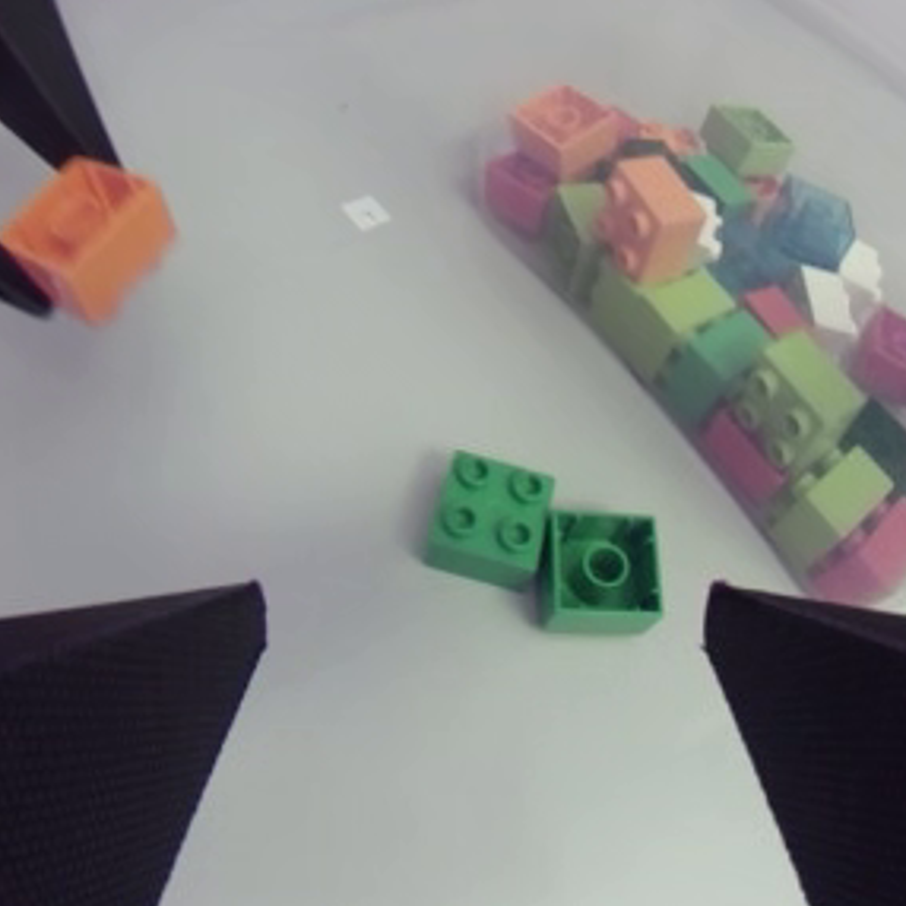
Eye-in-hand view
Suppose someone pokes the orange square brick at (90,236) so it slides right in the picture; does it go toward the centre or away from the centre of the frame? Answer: toward the centre
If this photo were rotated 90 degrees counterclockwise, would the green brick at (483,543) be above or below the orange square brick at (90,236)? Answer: above
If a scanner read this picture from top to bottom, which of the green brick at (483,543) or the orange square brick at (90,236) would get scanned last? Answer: the green brick
